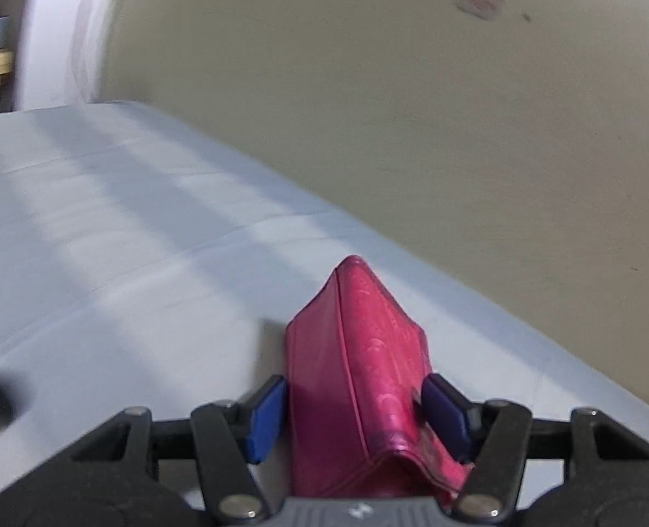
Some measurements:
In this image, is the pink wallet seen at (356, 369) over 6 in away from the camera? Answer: nope
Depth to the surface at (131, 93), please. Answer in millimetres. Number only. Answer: 539
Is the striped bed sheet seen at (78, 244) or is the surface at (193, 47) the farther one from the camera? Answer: surface at (193, 47)
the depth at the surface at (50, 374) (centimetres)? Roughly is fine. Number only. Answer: 13
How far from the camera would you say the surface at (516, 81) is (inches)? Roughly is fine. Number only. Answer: 10
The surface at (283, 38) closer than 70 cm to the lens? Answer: yep
